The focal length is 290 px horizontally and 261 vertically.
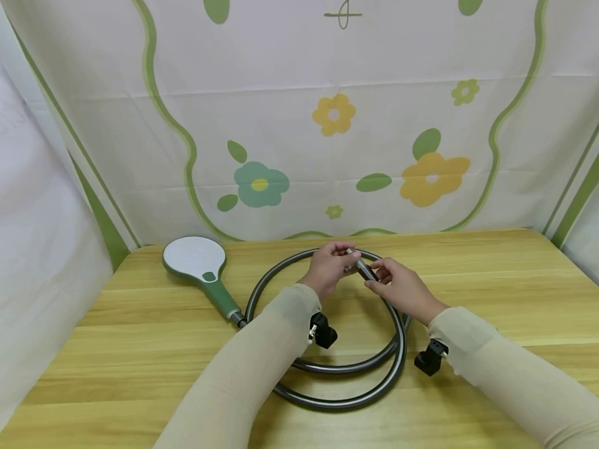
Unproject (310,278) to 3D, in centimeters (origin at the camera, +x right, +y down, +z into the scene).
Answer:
(1.6, 9.1, 43.7)

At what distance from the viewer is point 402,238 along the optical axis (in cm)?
69.4

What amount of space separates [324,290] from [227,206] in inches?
14.05

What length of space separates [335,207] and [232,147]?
26.6 centimetres

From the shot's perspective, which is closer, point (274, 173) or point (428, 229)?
point (274, 173)

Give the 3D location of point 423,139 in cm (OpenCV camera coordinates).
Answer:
(24.8, -18.9, 56.8)

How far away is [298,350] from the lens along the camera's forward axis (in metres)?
0.371

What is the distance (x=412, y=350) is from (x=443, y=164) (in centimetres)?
41.8

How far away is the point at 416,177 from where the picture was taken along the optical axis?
624 millimetres

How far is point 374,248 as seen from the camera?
0.661 m

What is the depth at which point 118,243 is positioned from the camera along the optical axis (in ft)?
2.284

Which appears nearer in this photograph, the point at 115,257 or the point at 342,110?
the point at 342,110

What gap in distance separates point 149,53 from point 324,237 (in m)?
0.513

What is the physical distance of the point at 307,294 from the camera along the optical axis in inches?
16.06

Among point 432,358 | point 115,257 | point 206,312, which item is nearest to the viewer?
point 432,358

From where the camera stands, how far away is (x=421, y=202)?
0.664 meters

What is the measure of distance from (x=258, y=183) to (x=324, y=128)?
19.5cm

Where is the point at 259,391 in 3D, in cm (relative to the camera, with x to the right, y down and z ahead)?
(-4.2, 19.7, 31.0)

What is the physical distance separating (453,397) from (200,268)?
0.510 metres

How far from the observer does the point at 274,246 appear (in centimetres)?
70.8

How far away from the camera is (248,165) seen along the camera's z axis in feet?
2.021

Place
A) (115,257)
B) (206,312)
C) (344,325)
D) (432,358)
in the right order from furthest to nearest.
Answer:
(115,257) > (206,312) > (344,325) > (432,358)

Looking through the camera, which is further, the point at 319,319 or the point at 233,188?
the point at 233,188
